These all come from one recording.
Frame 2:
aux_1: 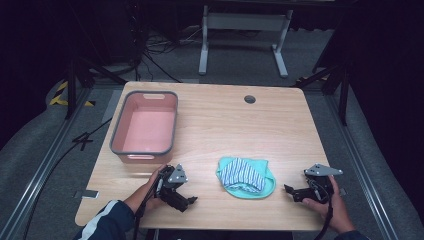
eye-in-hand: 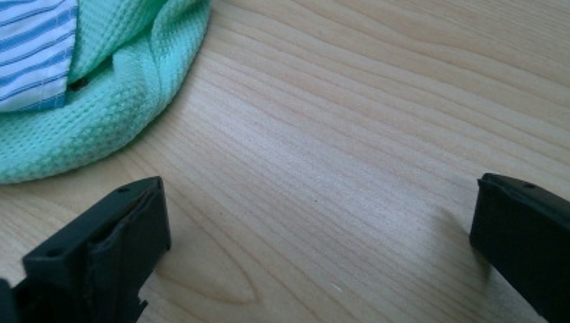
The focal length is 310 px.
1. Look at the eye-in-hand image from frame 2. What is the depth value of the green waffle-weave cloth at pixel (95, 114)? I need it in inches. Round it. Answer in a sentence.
It's roughly 4 in from the lens.
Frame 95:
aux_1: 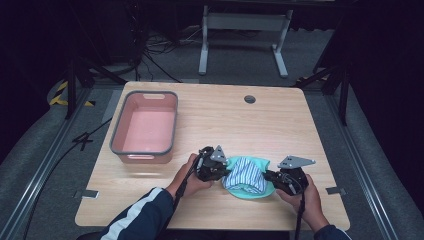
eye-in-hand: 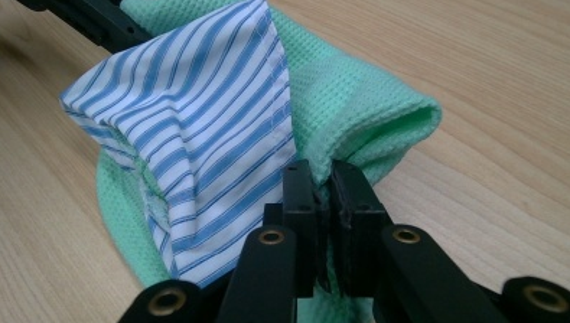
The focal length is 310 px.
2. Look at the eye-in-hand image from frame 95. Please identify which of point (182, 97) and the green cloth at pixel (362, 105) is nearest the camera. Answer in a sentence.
Pretty sure it's the green cloth at pixel (362, 105).
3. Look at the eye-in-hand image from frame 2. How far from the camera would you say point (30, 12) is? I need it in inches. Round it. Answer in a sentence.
I'd estimate 5 in.
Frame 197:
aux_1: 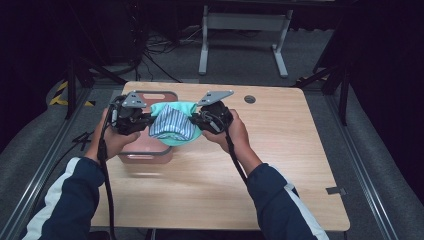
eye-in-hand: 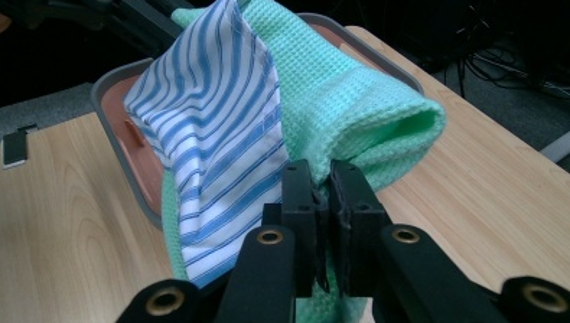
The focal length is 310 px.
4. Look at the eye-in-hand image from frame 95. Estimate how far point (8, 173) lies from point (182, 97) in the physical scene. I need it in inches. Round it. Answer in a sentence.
It comes to 5 in.
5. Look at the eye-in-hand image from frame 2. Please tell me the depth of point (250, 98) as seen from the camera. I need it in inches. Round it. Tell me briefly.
5 in or so.
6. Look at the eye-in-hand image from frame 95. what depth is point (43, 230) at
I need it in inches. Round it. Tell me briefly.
Depth: 6 in.
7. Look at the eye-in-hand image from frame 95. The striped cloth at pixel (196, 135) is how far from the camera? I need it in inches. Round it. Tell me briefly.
4 in.
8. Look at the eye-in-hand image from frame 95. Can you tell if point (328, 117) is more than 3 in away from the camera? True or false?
True.
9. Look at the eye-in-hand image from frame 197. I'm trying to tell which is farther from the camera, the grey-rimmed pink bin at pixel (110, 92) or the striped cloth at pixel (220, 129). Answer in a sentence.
I'd go with the grey-rimmed pink bin.
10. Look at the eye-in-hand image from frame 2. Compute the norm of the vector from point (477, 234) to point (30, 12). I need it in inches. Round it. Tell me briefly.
Around 7 in, point to point.
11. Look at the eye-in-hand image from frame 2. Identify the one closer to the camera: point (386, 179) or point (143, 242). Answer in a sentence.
The closer one is point (143, 242).
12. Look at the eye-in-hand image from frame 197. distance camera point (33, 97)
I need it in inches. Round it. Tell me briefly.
Roughly 51 in.
